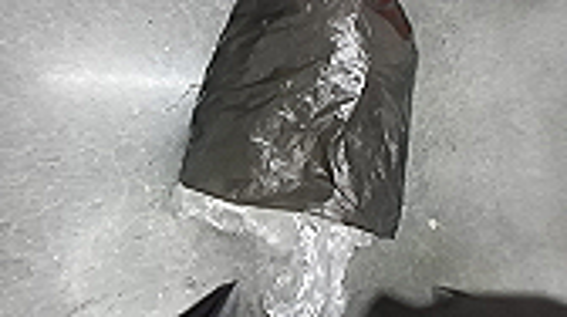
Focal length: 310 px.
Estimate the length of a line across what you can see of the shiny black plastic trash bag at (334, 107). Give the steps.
Real span ≈ 25.0 cm
Opposite edges: (203, 81), (408, 122)
Span in the image = √((408 − 203)² + (122 − 81)²) = 209 px
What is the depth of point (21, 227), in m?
0.393
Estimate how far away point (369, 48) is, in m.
0.322
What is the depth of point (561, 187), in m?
0.851
